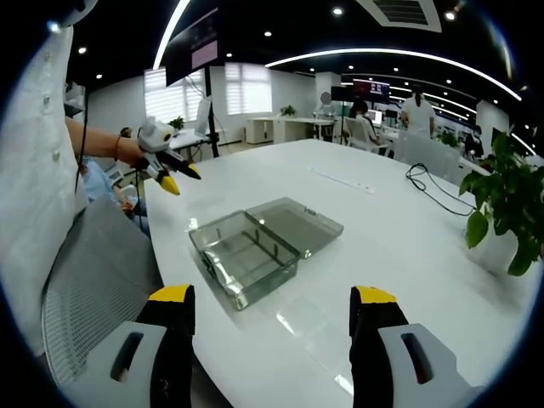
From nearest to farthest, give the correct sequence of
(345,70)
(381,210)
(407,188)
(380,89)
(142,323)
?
(142,323) < (381,210) < (407,188) < (380,89) < (345,70)

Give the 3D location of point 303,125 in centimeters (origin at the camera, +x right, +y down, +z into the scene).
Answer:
(76.3, -201.8, 401.2)

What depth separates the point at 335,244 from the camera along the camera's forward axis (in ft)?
1.051

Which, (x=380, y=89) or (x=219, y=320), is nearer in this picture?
(x=219, y=320)

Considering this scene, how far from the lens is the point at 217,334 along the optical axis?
7.01 inches

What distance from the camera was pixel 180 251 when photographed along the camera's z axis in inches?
12.26

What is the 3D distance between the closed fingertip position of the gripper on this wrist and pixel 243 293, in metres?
0.086

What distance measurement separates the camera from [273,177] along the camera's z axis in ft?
2.018

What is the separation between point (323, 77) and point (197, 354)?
6.568 metres

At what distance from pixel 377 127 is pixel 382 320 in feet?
9.880

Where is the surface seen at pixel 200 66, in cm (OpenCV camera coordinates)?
(-37.3, -73.0, 65.8)

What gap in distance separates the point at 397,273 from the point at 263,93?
6160 millimetres

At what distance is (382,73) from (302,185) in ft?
20.438

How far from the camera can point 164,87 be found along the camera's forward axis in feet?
11.246

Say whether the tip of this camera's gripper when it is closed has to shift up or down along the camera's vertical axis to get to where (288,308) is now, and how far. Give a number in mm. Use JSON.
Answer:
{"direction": "down", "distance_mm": 72}

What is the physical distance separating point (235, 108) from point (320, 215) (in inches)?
215.32

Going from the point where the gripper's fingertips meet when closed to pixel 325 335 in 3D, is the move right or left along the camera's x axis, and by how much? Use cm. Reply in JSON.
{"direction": "right", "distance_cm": 6.2}

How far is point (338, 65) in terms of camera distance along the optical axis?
4.138 meters

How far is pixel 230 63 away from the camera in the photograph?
13.273 ft

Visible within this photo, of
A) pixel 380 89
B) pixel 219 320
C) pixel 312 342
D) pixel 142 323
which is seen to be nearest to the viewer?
pixel 142 323

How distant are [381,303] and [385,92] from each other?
9.472 ft

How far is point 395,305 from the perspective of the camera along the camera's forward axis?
0.101 metres

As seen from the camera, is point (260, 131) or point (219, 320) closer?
point (219, 320)

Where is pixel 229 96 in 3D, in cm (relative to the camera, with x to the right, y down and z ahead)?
(-126.3, -332.0, 450.1)

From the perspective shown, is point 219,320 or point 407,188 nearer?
point 219,320

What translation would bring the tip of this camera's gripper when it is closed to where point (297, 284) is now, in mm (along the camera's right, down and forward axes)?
(34, 51, 124)

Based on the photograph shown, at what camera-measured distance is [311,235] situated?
30.9 cm
